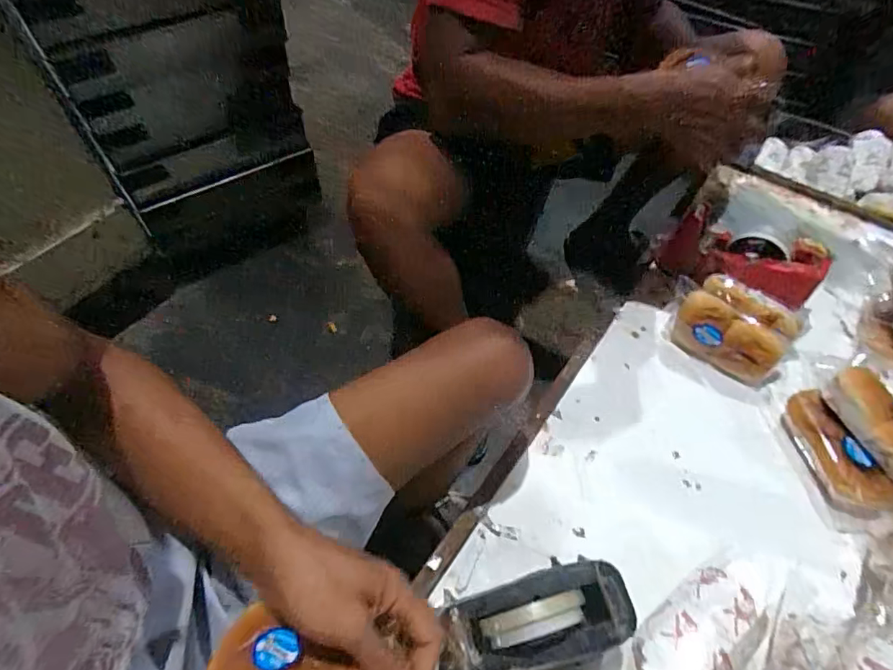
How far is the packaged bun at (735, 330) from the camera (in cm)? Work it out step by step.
Opposite edges: (682, 298), (785, 356)
Actual span: about 16.2 cm
Span in pixels = sqrt((785 - 682)^2 + (356 - 298)^2) = 118 px
Focal length: about 510 px
Distance = focal length * actual span / span in pixels = 510 * 16.2 / 118 = 70.0 cm
